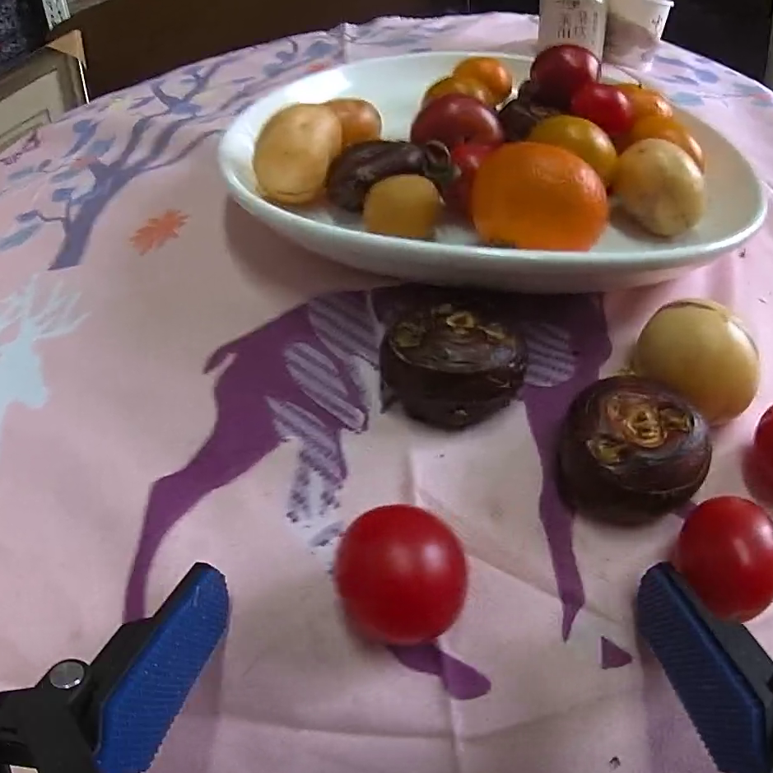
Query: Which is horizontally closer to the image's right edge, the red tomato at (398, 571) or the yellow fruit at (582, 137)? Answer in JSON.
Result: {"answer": "the yellow fruit"}
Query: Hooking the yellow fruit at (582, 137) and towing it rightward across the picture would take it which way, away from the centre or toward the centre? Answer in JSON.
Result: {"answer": "away from the centre"}
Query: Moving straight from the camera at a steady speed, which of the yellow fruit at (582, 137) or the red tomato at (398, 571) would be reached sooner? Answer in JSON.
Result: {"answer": "the red tomato"}
